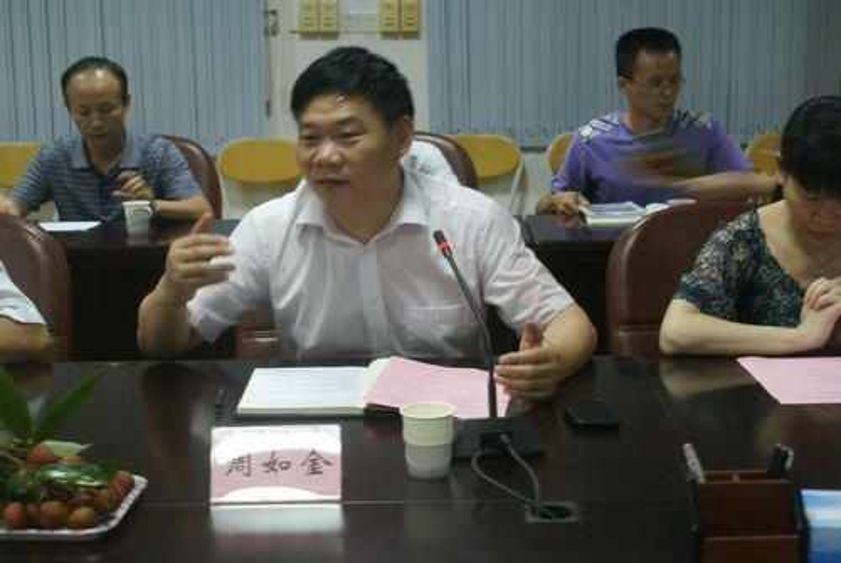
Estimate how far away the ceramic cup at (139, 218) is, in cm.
395.0
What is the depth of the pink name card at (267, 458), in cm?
187.3
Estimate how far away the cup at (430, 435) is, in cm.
194.2
